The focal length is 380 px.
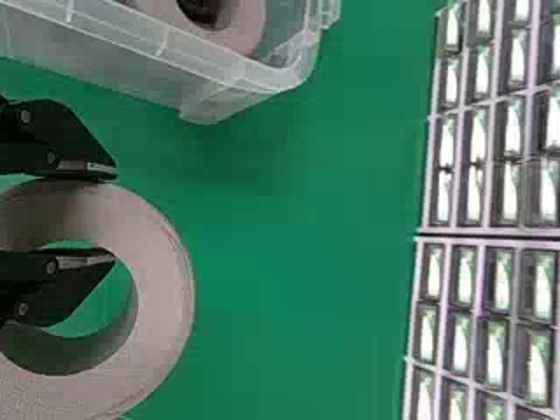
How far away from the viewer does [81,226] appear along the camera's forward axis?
144mm

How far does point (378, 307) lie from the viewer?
0.49 meters

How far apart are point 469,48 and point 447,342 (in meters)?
0.38

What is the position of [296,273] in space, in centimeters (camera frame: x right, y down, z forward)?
(1.8, 7.1, 42.3)

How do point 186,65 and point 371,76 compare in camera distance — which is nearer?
point 186,65

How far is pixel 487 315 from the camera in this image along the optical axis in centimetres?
42.6

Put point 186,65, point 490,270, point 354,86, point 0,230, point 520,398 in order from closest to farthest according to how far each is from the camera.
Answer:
point 0,230
point 186,65
point 520,398
point 490,270
point 354,86

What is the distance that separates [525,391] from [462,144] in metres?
0.29

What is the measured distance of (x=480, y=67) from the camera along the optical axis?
1.604ft

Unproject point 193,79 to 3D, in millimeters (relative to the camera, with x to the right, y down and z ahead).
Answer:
(-63, -95, 272)

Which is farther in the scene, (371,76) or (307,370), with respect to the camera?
(371,76)

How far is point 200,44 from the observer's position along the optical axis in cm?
22.0

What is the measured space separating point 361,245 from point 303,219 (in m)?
0.09

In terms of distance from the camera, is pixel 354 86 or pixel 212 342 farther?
pixel 354 86

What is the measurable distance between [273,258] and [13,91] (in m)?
0.28

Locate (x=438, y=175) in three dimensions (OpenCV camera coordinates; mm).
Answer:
(213, -46, 515)

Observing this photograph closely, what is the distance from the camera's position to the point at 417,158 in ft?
1.76

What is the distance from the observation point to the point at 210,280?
1.210 ft

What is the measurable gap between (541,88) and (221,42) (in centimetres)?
36.8

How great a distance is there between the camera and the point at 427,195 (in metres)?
0.53

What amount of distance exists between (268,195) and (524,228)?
0.28m

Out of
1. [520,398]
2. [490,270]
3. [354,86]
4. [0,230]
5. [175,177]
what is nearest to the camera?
[0,230]

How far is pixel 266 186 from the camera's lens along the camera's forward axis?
406mm
